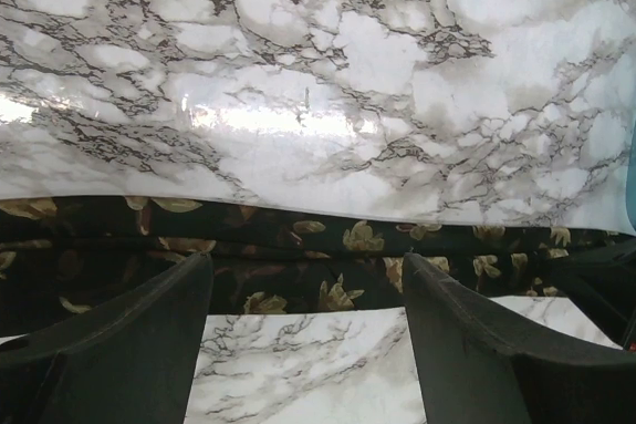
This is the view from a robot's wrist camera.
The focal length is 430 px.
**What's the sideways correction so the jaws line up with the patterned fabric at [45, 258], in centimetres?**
Approximately 10.7 cm to the left.

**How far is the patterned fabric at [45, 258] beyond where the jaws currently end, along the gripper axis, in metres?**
Roughly 0.016 m ahead of the tips.

